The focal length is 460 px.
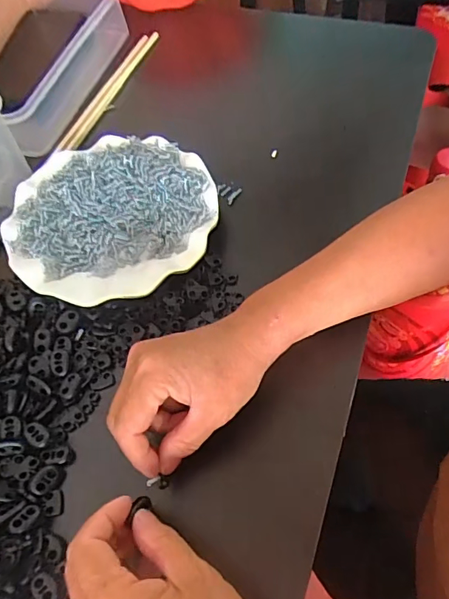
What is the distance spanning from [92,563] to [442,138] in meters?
1.641

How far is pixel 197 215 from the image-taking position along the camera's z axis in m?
0.431

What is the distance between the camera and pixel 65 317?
40.5cm

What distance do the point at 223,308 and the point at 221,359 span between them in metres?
0.098

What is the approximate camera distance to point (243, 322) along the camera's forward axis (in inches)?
12.45

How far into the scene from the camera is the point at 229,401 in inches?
11.82

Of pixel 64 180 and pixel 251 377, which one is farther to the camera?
pixel 64 180

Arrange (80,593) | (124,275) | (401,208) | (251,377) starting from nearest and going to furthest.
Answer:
(80,593) → (251,377) → (401,208) → (124,275)

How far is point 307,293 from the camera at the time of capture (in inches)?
12.58

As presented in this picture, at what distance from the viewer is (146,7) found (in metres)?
0.660

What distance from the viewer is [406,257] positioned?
0.334 m

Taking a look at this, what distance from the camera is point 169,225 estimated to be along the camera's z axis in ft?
1.434

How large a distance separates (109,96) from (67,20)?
159 millimetres

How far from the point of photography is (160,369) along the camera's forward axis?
0.934 ft

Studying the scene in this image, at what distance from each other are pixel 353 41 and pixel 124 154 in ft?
1.188

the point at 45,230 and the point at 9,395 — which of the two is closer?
the point at 9,395

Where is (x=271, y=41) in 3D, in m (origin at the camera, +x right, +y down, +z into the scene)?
(0.070, -0.331, 0.661)

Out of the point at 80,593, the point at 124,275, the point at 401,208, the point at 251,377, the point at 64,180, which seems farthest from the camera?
the point at 64,180

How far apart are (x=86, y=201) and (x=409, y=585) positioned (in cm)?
46.0

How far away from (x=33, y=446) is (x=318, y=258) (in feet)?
0.809

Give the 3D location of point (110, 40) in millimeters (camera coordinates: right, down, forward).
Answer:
(-133, -316, 664)

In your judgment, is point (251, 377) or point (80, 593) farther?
point (251, 377)

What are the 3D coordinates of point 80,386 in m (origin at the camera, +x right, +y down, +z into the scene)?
(-0.108, 0.070, 0.376)
